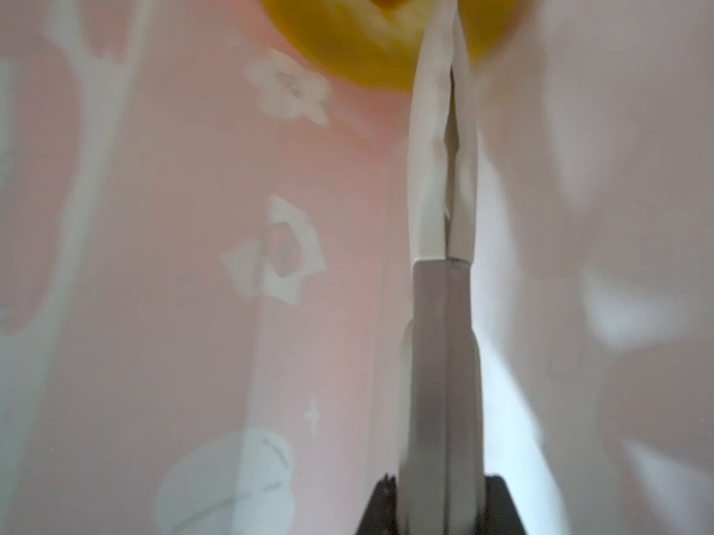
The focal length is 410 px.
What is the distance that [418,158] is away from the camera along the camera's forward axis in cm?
9.4

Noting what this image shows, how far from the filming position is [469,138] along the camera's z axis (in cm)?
9.4

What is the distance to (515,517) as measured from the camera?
7.7 centimetres

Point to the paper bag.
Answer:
(111, 232)

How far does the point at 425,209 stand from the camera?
0.090 metres

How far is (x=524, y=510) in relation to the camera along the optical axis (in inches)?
5.85

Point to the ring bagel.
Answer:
(330, 13)

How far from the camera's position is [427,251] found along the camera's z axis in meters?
0.089
